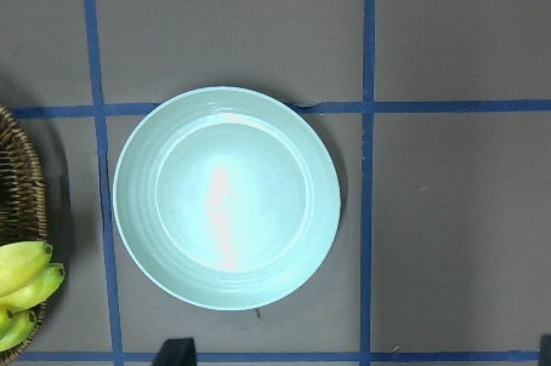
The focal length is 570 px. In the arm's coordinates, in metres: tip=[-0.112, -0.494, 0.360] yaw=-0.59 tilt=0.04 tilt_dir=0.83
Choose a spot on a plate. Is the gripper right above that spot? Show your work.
Plate: pixel (227, 188)
Going straight down, the gripper lands at: (345, 185)
Error right in the image: about -0.105 m
Error up in the image: about -0.001 m
Image right, in the arm's axes = (cos(yaw), sin(yaw)) = (cos(-0.59), sin(-0.59)) = (0.831, -0.556)
Image up, in the arm's axes = (-sin(yaw), cos(yaw)) = (0.556, 0.831)
Move = error right * image right + error up * image up = -0.105 * (0.831, -0.556) + (-0.001) * (0.556, 0.831) = (-0.088, 0.058) m
Target = tip + move = (-0.112, -0.494) + (-0.088, 0.058) = (-0.200, -0.436) m
Distance to move = sqrt((-0.088)^2 + 0.058^2) = 0.105 m
Lined up (within 0.02 m)? 0.105 >= 0.02, so no
